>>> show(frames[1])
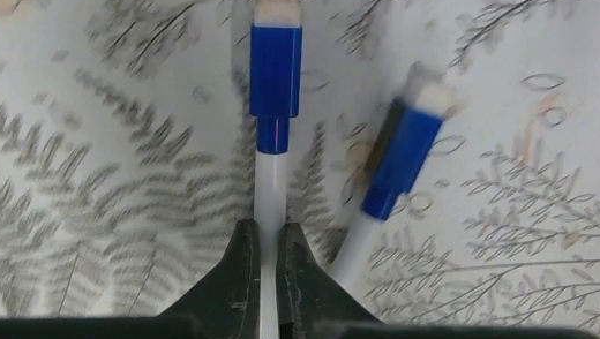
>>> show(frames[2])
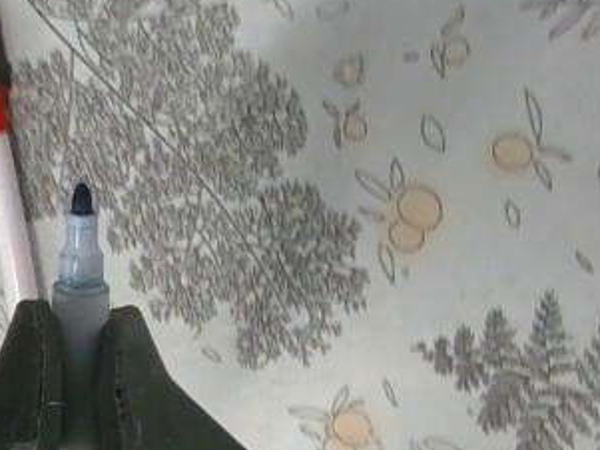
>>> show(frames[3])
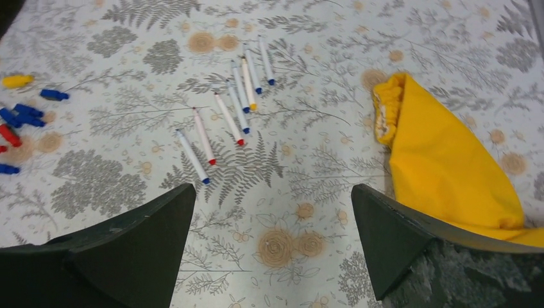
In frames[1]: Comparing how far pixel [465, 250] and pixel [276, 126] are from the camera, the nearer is pixel [276, 126].
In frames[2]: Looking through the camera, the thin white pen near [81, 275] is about 13 cm away.
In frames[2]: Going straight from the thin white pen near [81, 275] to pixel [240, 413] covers 12 cm.
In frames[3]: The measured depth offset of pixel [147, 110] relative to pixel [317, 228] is 5 cm.
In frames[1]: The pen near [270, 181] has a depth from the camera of 14 cm.
